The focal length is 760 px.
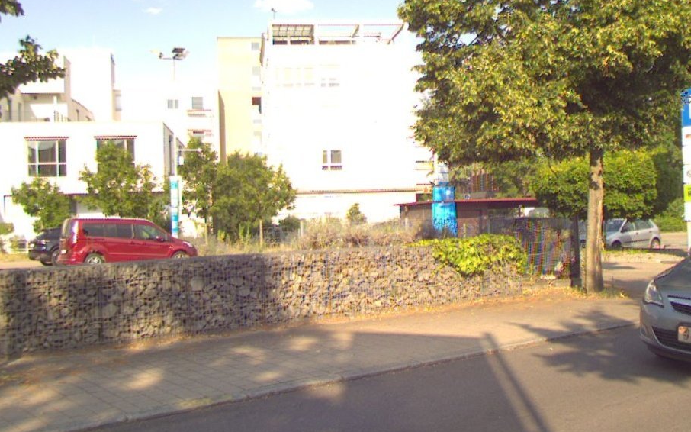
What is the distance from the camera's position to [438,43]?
43.7ft

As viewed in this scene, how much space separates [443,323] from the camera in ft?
30.2

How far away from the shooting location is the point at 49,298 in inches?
289

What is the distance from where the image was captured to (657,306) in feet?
23.4

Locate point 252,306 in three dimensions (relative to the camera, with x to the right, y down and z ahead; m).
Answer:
(-1.10, 1.02, 8.89)

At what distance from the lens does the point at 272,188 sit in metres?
45.0

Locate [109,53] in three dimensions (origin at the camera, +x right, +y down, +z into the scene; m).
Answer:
(-23.44, -15.48, 74.39)

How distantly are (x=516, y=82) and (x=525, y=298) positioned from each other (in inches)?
124

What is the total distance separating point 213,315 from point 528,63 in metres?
6.13

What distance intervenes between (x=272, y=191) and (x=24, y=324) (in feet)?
124

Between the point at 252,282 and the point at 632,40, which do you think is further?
the point at 632,40

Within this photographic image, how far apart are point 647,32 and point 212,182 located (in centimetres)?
3559

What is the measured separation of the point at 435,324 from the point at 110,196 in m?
35.8

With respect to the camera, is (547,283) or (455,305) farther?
(547,283)

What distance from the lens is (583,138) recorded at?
1141cm

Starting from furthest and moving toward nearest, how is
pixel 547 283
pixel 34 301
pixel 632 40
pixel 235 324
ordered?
pixel 547 283 → pixel 632 40 → pixel 235 324 → pixel 34 301

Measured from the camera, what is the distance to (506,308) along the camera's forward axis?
34.4 feet

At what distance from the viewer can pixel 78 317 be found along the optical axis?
7.56m

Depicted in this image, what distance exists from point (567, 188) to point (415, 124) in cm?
1215

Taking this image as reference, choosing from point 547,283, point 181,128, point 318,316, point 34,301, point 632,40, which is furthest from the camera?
point 181,128

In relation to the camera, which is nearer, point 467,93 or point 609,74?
point 467,93

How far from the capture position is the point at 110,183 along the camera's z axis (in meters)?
42.0

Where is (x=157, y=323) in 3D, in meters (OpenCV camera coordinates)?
(-2.01, 1.10, 8.08)
